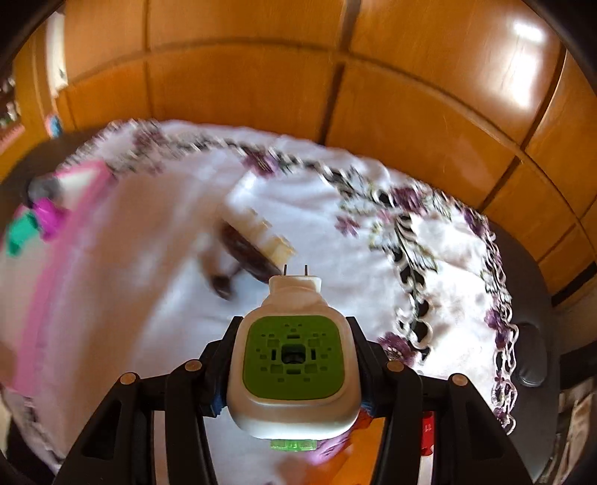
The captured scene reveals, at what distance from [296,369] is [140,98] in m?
0.587

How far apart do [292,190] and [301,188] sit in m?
0.012

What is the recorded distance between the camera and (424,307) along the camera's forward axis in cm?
20.3

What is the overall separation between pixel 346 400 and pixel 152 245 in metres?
0.205

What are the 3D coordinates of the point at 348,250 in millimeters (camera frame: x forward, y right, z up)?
(227, 55, 10)

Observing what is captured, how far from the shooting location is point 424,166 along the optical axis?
358mm

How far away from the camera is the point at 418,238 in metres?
0.255

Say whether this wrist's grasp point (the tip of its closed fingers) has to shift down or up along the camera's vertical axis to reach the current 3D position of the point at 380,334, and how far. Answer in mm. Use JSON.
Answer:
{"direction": "down", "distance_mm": 28}

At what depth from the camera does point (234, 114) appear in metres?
0.362

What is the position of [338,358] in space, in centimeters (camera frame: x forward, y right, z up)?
(7.5, 1.6, -3.5)

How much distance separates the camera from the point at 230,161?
0.274 m

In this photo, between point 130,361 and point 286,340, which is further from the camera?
point 130,361

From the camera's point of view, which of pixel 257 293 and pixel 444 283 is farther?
pixel 444 283

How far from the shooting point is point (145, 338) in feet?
0.473

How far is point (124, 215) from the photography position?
7.89 inches

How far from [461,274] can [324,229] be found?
0.188 metres

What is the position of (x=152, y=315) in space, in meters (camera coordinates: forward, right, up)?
(0.156, -0.114, -0.044)

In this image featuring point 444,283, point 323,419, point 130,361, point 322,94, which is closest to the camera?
point 323,419

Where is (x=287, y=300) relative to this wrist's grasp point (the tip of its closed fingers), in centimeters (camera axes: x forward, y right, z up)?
(-3.2, -0.4, 1.9)

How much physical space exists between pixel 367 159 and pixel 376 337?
278 mm

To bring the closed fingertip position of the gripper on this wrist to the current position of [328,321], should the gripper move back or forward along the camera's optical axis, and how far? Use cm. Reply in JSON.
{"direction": "back", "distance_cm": 4.2}

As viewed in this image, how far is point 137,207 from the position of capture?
21.0 centimetres

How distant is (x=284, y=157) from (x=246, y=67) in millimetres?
197

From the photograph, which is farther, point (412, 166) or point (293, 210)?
point (412, 166)

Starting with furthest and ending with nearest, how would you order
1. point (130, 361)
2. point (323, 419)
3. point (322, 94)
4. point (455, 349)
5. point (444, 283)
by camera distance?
point (322, 94)
point (444, 283)
point (455, 349)
point (130, 361)
point (323, 419)

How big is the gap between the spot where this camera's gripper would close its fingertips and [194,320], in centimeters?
8.6

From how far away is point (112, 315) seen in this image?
5.70 inches
